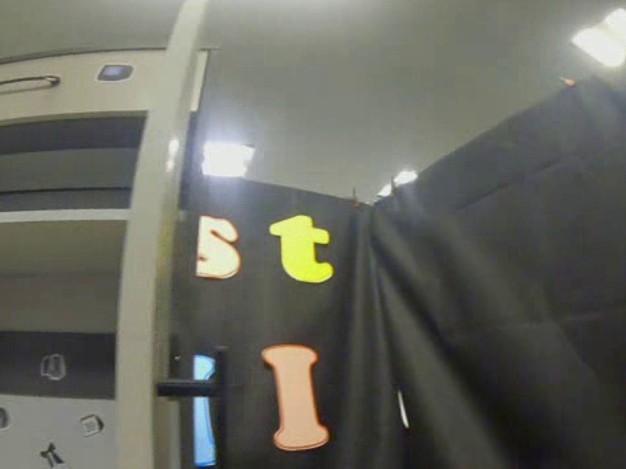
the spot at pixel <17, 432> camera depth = 20 inches
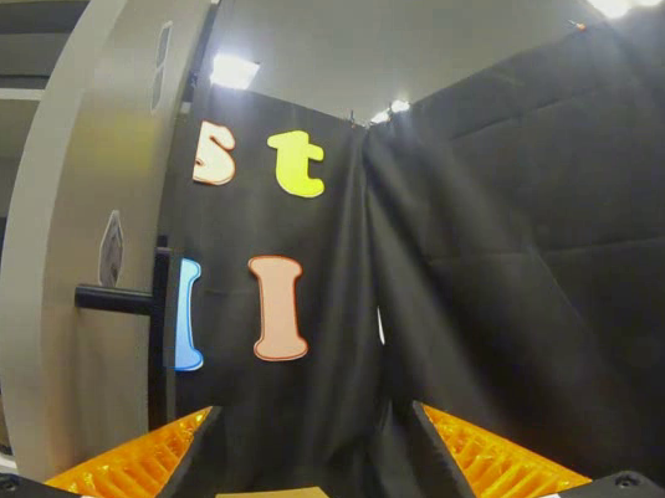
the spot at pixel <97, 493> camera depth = 3 inches
